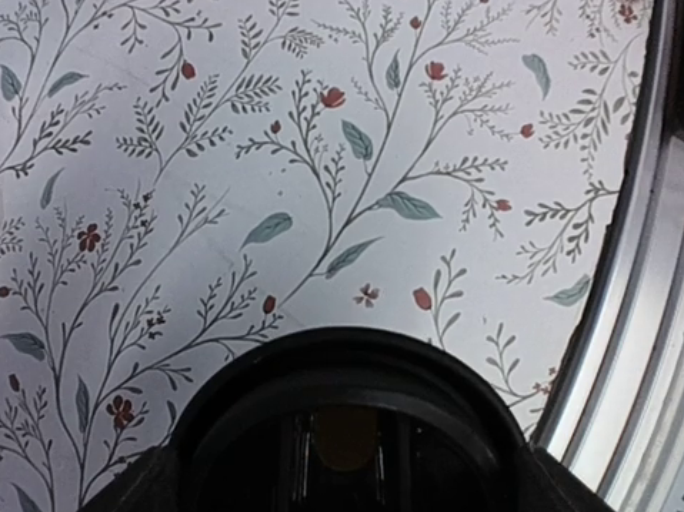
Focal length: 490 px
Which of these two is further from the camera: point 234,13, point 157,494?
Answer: Point 234,13.
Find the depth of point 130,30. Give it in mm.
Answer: 241mm.
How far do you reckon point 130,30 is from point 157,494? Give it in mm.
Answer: 252mm.
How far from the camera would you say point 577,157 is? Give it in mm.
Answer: 232mm.
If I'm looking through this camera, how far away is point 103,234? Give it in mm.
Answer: 225mm.
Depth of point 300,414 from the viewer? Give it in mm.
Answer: 101mm.
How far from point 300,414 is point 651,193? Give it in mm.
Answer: 231mm.
